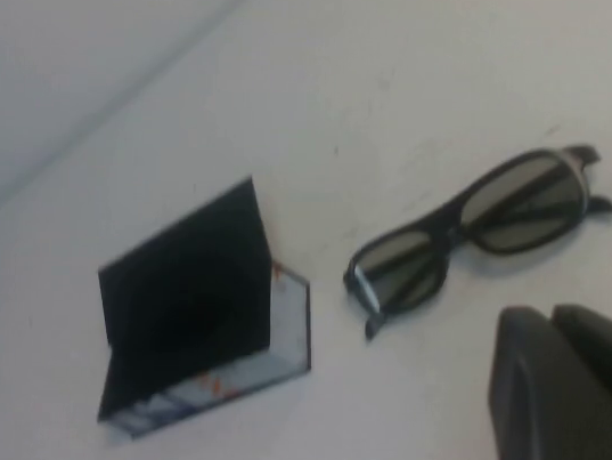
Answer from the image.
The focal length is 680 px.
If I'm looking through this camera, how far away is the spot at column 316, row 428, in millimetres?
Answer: 388 millimeters
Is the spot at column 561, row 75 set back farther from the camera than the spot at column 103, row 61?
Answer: nope
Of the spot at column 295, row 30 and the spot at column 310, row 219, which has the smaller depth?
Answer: the spot at column 310, row 219
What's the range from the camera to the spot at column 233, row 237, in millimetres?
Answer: 470 millimeters
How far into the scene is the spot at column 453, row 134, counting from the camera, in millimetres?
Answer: 445 millimeters
